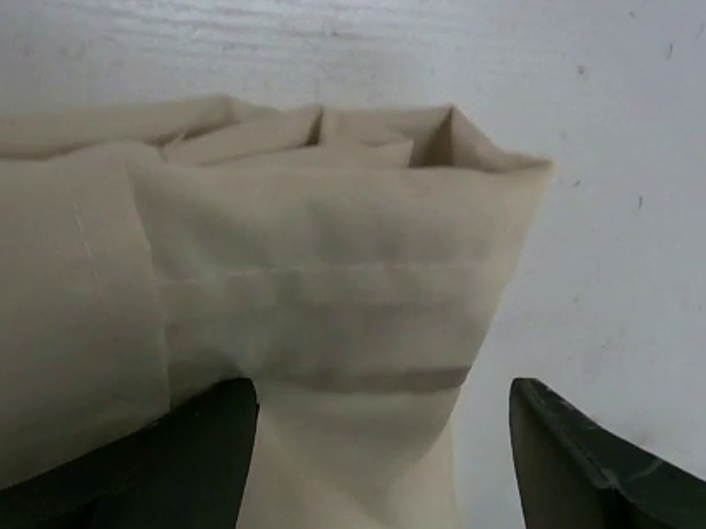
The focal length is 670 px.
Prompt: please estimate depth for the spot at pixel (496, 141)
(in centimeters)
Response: ~17.5 cm

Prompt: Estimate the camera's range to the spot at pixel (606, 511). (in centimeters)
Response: ~7.4 cm

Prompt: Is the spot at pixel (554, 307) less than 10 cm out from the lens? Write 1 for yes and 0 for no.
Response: 0

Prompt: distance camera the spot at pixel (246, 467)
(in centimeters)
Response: ~14.0 cm

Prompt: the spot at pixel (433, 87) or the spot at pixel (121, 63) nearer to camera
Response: the spot at pixel (121, 63)

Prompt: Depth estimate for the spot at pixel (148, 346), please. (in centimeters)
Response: ~12.6 cm

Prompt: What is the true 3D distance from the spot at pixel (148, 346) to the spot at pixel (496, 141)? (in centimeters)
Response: ~10.2 cm

